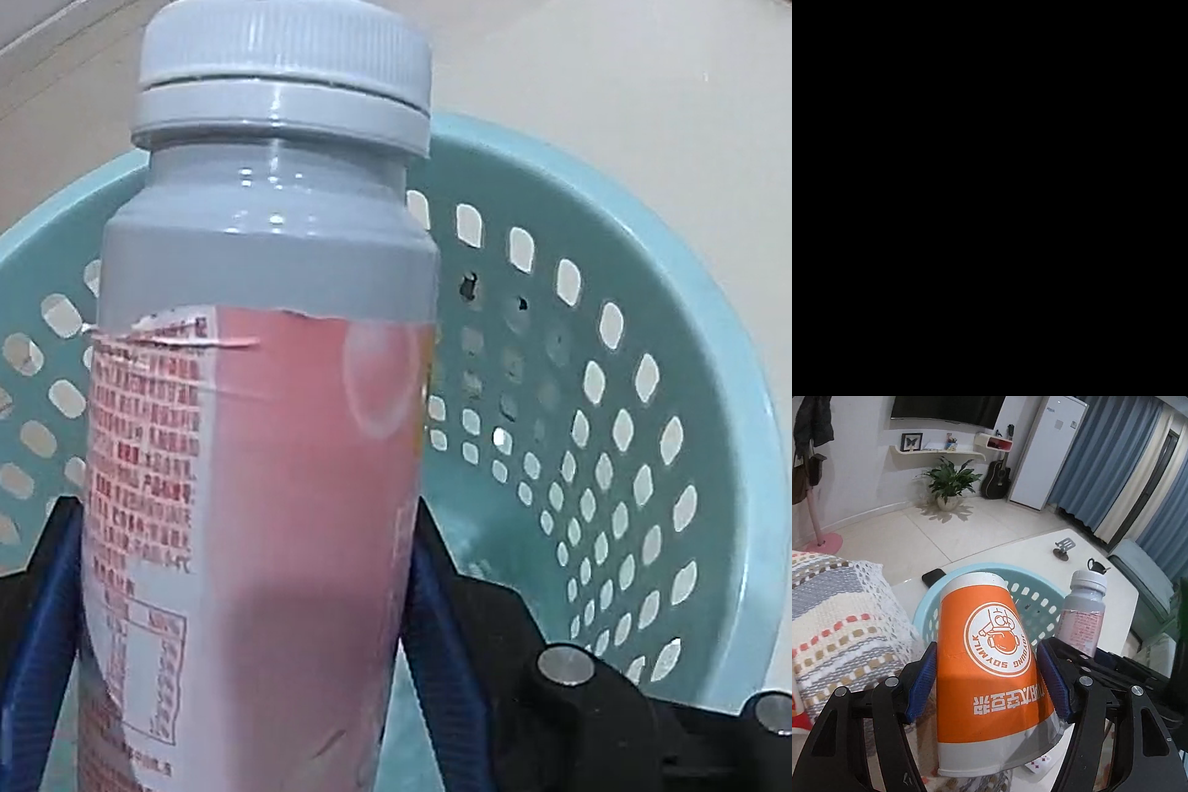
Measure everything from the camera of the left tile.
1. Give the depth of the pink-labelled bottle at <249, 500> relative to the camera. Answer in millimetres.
~85 millimetres
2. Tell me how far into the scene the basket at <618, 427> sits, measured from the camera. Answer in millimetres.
~242 millimetres
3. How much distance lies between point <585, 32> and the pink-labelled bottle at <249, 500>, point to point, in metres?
~0.681 metres
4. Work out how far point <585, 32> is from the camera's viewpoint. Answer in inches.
~25.0 inches
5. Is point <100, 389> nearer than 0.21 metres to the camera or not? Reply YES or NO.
YES
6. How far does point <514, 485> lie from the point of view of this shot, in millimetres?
~362 millimetres
